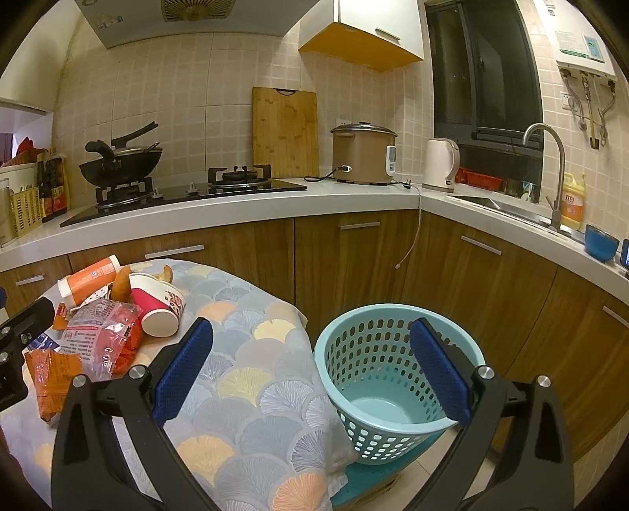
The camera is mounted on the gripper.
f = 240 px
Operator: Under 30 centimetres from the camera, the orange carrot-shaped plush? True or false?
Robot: I can't see the orange carrot-shaped plush here.
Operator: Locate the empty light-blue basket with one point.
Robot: (393, 377)
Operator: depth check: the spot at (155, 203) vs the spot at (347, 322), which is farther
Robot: the spot at (155, 203)
